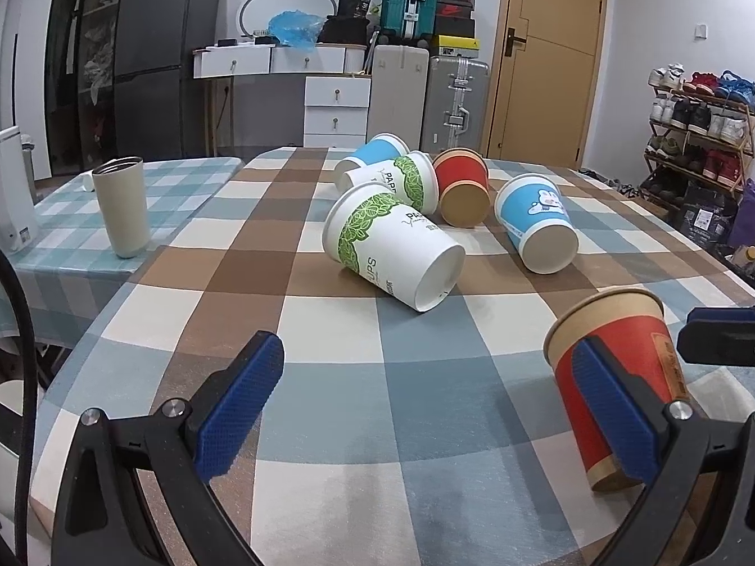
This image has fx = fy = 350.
Q: In the camera's view, should the gripper head left or right to get from the white-and-green cup at (380, 238) to the blue cup at (530, 209)?
a. left
b. right
A: b
Q: When the blue cup at (530, 209) and the white-and-green cup at (380, 238) are slid together sideways, which edge of the white-and-green cup at (380, 238) makes contact, right or left?
a. right
b. left
A: a
